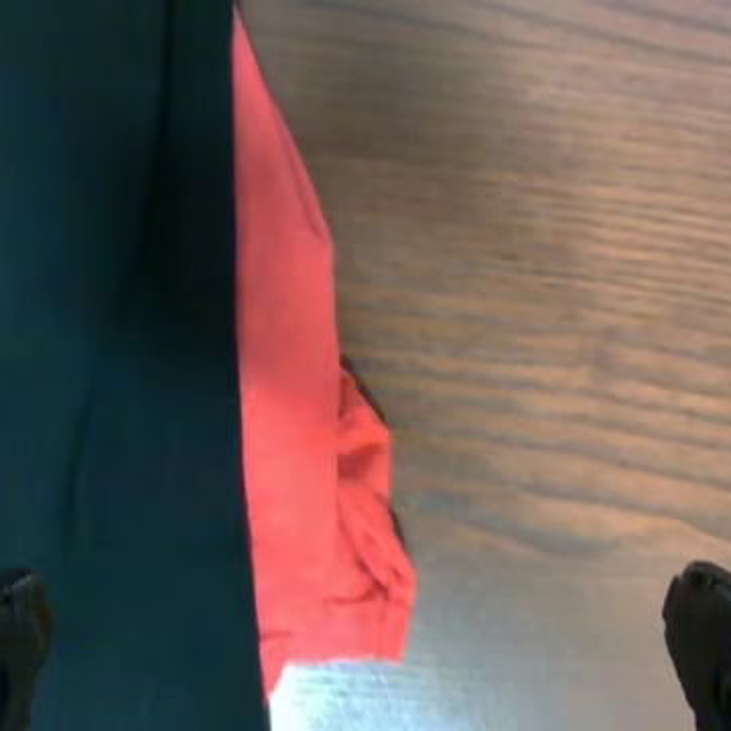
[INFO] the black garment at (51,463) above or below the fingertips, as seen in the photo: above
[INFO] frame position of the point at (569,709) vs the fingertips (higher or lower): lower
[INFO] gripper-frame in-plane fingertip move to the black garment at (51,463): 0.095m left / 0.044m down
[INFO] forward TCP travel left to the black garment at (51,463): 0.098m
